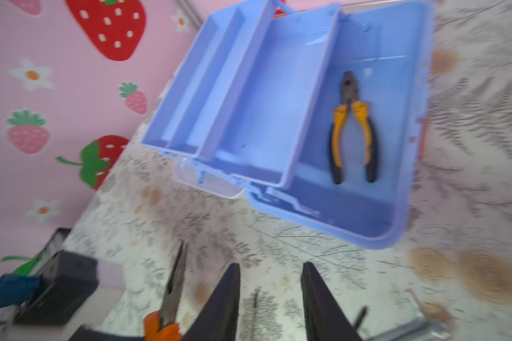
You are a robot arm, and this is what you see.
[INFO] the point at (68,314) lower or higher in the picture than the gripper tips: Lower.
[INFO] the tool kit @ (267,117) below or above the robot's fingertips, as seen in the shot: Above.
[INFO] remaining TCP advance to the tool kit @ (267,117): 7.2 inches.
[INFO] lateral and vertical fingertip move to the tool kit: Left by 0.1 inches / up by 1.1 inches.
